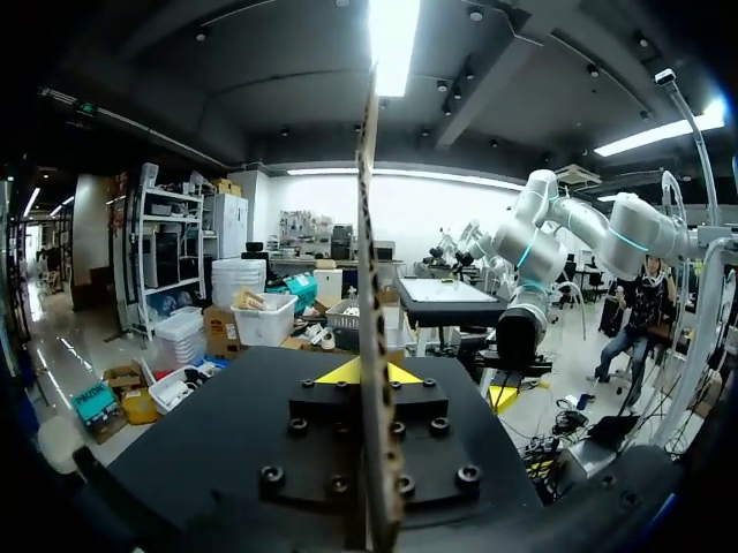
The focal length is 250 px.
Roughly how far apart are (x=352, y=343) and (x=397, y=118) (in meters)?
3.894

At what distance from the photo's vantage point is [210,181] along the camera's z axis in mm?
3324

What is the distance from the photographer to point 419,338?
1.354 meters

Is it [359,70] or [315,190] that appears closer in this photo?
[359,70]

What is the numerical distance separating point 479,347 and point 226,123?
5.023 meters

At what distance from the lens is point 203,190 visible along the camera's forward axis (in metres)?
3.151

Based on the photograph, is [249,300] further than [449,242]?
No

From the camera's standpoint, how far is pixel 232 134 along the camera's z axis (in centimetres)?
350.2

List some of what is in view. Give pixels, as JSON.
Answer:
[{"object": "cardboard", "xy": [370, 288]}]

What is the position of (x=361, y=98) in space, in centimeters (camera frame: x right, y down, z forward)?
(-14.4, -262.5, 303.8)

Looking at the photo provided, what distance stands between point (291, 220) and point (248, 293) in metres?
4.097

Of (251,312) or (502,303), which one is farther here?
(502,303)

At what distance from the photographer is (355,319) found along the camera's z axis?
1.261 meters

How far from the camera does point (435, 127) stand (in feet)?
12.612

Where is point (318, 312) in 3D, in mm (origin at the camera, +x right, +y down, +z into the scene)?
(-354, 287, 1614)

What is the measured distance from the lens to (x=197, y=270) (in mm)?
2977

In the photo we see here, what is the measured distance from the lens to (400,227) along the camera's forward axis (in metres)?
4.973

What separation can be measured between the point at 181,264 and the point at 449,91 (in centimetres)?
456.3
